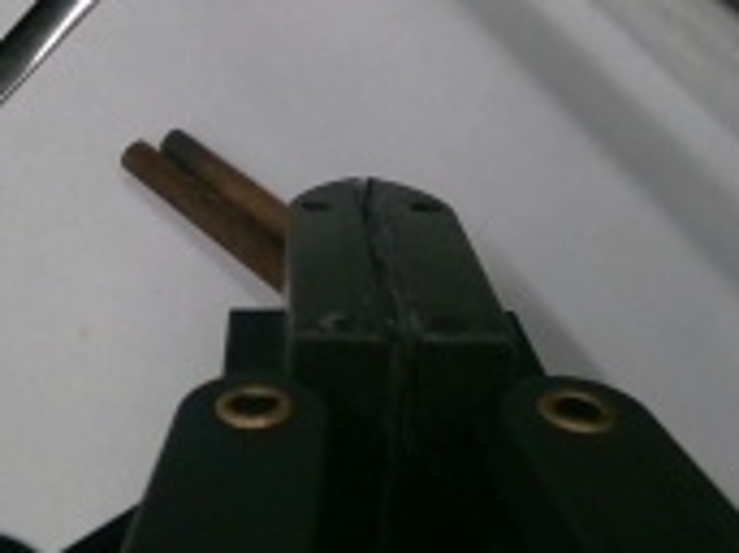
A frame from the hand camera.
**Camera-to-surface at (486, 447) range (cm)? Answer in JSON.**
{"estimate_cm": 7.2}

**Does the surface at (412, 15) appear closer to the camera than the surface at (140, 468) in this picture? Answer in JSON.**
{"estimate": false}

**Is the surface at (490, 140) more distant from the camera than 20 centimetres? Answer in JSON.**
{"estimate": false}

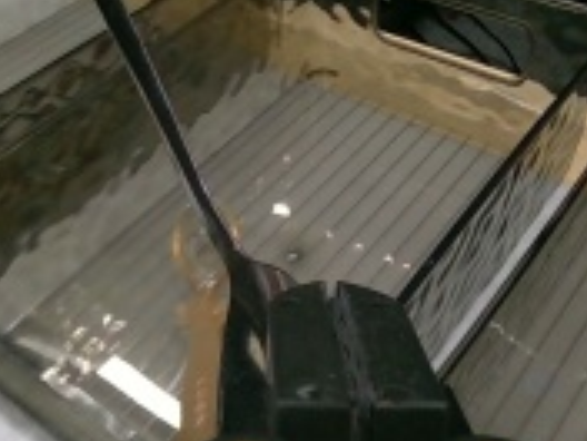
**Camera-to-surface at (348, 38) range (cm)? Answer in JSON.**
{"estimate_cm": 39.5}

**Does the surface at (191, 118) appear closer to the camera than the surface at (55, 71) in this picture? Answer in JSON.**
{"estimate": false}

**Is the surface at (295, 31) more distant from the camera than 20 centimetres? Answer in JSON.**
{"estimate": true}

